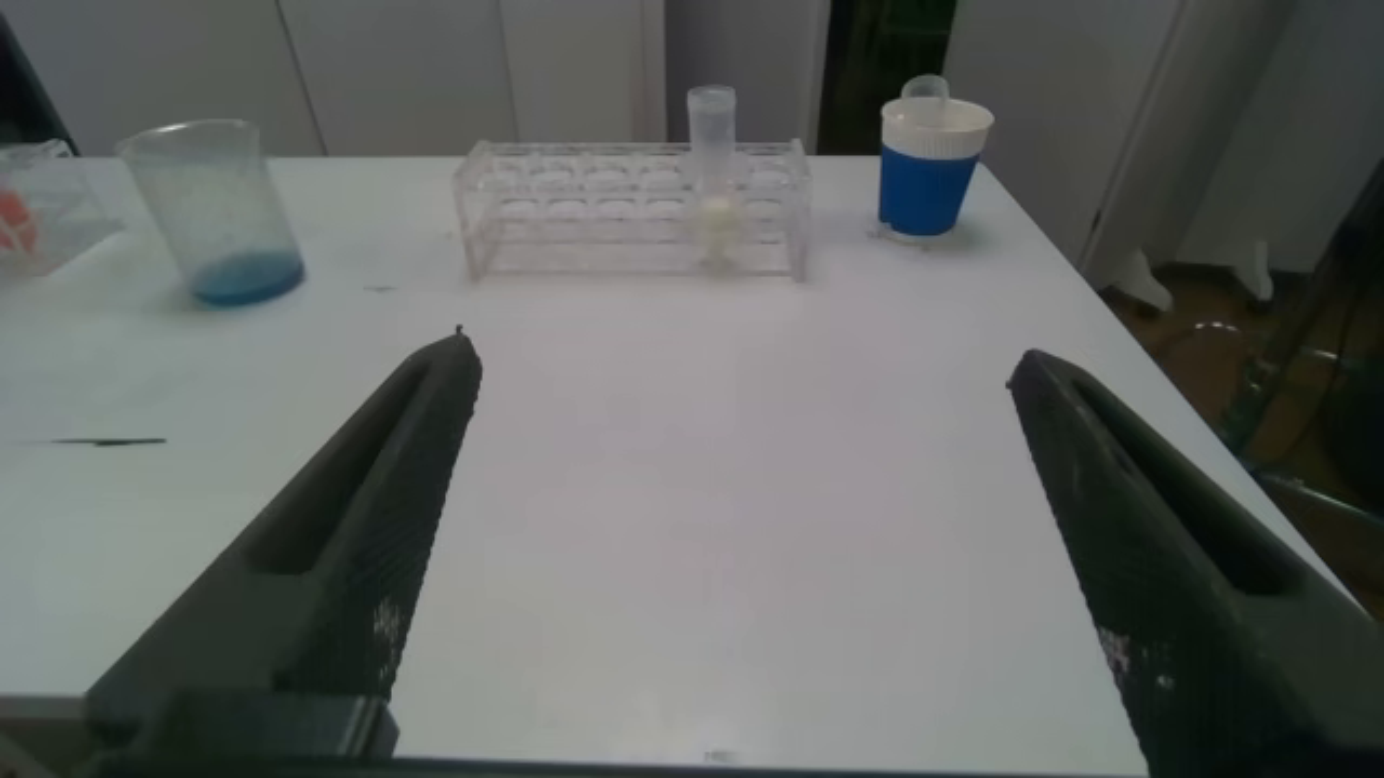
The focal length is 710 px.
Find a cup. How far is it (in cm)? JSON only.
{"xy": [935, 130], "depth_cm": 47.8}
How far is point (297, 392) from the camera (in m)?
0.401
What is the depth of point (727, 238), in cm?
48.8
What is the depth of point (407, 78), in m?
1.326
